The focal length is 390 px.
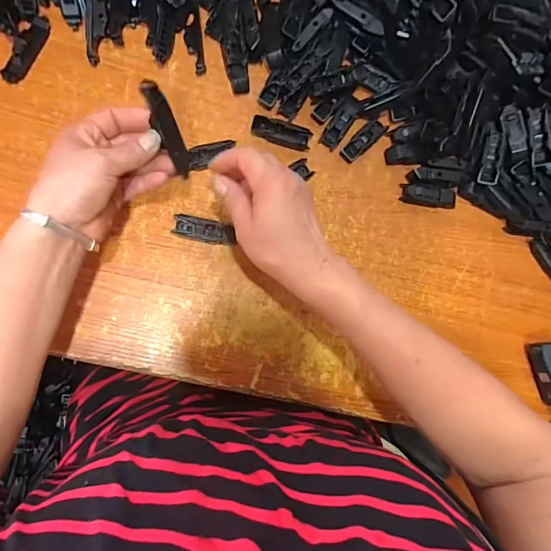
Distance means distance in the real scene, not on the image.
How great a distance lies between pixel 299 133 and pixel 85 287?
0.917 feet

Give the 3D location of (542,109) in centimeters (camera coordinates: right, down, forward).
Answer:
(28.9, -18.1, 46.6)

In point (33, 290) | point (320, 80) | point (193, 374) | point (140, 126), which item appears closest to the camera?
point (33, 290)

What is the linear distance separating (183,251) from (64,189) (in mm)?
143

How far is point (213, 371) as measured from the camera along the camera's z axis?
386mm

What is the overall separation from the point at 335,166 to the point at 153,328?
0.271m

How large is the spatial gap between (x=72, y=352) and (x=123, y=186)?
0.540 ft

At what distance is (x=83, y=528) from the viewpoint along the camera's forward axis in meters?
0.192

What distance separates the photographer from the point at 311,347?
1.354ft

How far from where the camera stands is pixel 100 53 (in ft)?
1.338

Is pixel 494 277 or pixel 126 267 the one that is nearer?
pixel 126 267

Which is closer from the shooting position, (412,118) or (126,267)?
(126,267)

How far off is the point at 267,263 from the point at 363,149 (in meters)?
0.226

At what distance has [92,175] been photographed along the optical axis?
285mm

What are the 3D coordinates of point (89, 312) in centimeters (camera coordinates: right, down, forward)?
(-18.5, 3.7, 36.5)

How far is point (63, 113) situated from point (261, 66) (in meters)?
0.221

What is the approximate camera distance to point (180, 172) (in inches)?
13.64

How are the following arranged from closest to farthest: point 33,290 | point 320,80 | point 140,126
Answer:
1. point 33,290
2. point 140,126
3. point 320,80

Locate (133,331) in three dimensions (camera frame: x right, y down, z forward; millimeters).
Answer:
(-143, 56, 371)

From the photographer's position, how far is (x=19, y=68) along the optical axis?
376mm

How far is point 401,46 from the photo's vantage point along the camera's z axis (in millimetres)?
457

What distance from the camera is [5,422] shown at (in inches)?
10.26

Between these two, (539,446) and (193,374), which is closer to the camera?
(539,446)
